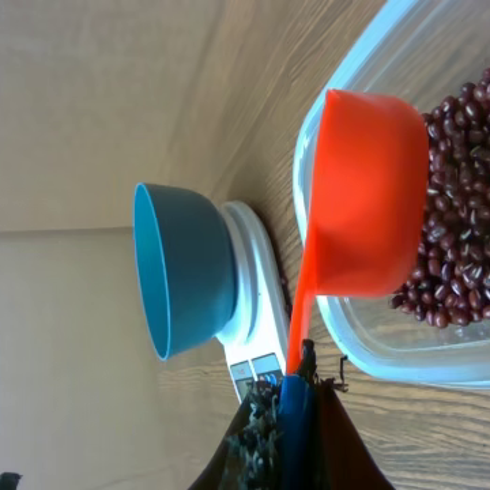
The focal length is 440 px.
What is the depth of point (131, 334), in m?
1.14
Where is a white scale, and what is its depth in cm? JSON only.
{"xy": [252, 338], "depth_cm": 41.9}
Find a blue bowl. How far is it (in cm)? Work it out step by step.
Location: (187, 267)
Opposite edges: (177, 188), (194, 346)
Apparent size = √((194 - 177)² + (346 - 188)²) = 159 px
True size ≈ 13.9 cm
Distance = focal length · true size / apparent size = 440 · 13.9 / 159 = 38.5 cm
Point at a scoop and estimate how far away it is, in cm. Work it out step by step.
Location: (368, 198)
Opposite edges: (307, 229), (417, 245)
Apparent size = √((417 - 307)² + (245 - 229)²) = 111 px
True size ≈ 3.1 cm
Distance = focal length · true size / apparent size = 440 · 3.1 / 111 = 12.3 cm
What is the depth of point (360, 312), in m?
0.19
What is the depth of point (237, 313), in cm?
40.0
